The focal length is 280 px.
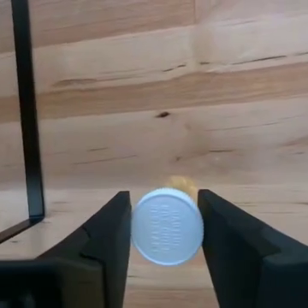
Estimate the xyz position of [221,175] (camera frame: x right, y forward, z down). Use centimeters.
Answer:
(3.8, 15.8, 1.2)

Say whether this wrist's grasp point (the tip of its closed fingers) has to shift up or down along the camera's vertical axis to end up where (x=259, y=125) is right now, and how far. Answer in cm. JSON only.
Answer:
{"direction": "up", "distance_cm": 3.4}

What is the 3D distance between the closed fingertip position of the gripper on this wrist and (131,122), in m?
0.07

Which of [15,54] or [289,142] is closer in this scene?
[289,142]

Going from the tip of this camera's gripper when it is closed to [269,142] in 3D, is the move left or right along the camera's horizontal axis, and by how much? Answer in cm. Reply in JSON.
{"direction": "right", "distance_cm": 5.7}

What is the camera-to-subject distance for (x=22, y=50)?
0.17 meters

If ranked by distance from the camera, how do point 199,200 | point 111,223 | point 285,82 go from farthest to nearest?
point 285,82 > point 199,200 > point 111,223

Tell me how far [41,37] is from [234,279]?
0.17 metres

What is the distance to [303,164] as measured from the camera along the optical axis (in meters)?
0.15

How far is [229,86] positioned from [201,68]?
19 millimetres

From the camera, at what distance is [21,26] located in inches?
6.77

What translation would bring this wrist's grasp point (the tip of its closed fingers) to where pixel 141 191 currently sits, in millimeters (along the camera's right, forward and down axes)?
(-13, 56, 4)

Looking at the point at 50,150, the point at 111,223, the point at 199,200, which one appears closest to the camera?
the point at 111,223

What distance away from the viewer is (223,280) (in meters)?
0.08

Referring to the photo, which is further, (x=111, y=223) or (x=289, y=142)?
(x=289, y=142)

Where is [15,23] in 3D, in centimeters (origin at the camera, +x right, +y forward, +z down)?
(-8.9, 17.3, -8.4)

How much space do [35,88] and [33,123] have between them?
0.02 m

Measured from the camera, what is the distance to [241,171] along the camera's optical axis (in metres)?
0.16

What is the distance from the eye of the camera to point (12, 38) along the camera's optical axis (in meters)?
0.17

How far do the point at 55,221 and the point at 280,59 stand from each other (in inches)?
6.41

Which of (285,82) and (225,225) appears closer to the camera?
(225,225)

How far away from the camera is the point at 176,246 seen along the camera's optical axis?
0.09 metres

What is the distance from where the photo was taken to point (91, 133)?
16.8cm

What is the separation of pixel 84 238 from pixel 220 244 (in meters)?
0.04

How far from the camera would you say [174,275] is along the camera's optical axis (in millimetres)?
164

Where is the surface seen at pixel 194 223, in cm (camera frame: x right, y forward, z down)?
(1.3, 9.3, 2.3)

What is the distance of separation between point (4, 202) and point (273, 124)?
17.2 cm
